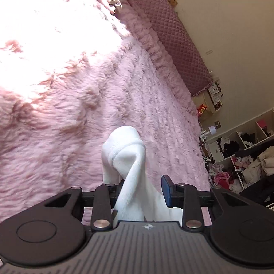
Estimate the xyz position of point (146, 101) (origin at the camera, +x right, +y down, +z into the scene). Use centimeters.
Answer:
(2.9, -11.4, 49.8)

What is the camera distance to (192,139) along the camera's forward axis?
1.139 m

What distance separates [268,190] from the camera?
149.0 cm

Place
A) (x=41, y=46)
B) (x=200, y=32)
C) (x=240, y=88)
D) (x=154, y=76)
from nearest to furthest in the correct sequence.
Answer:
(x=41, y=46)
(x=154, y=76)
(x=200, y=32)
(x=240, y=88)

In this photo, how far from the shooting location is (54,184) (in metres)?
0.123

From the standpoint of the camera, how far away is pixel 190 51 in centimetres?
163.7

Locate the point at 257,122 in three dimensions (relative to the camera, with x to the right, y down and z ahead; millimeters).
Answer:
(2333, -298, 2413)

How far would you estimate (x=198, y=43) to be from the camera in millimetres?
1757

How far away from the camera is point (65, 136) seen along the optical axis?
0.158m

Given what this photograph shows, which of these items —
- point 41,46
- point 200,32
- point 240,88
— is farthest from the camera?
point 240,88

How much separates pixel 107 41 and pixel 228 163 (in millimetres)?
2700

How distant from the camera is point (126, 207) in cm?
9.3

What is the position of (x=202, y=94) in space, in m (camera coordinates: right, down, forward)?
(0.884, -0.588, 1.972)

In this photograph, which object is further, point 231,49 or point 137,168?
point 231,49

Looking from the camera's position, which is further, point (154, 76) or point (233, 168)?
point (233, 168)

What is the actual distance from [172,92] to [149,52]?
452 mm

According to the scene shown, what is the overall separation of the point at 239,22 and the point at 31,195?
2585 millimetres

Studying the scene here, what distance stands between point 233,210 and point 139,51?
1.069 meters

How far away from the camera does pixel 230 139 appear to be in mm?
2725

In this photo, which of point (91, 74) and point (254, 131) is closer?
point (91, 74)

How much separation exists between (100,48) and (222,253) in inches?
17.21

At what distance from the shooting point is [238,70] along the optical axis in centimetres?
189.6

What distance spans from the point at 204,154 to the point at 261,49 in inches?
75.29
